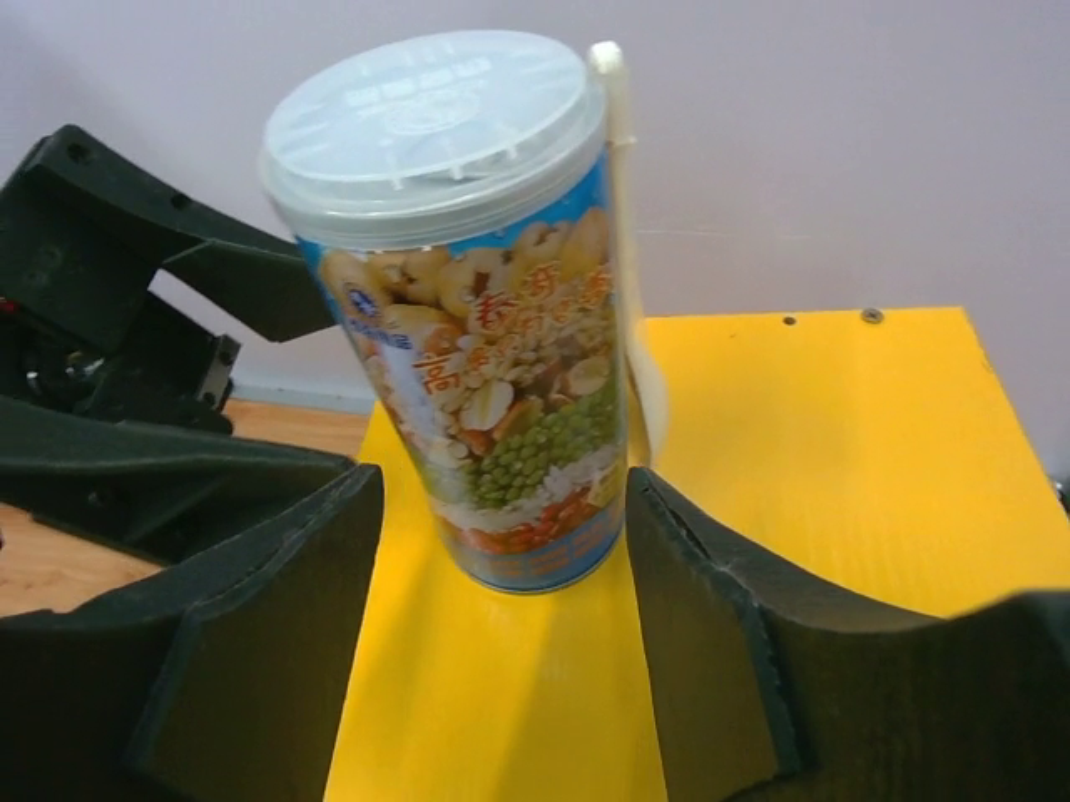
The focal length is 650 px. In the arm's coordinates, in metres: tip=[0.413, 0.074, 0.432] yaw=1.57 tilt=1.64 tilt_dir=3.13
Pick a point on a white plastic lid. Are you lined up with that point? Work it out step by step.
White plastic lid: pixel (428, 141)
Spot straight below the gripper: (540, 619)
Offset right in the image ≈ -0.001 m
Offset up in the image ≈ 0.019 m
Image right, in the arm's axes = (cos(yaw), sin(yaw)) = (cos(1.57), sin(1.57)) = (0.001, 1.000)
Image up, in the arm's axes = (-sin(yaw), cos(yaw)) = (-1.000, 0.001)
Move = offset right × image right + offset up × image up = -0.001 × (0.001, 1.000) + 0.019 × (-1.000, 0.001) = (-0.019, -0.001) m
Goal = tip + move = (0.413, 0.074) + (-0.019, -0.001) = (0.394, 0.073) m
Length of the move = √((-0.019)² + (-0.001)²) = 0.019 m
Lined up (within 0.02 m)? 0.019 < 0.02, so yes
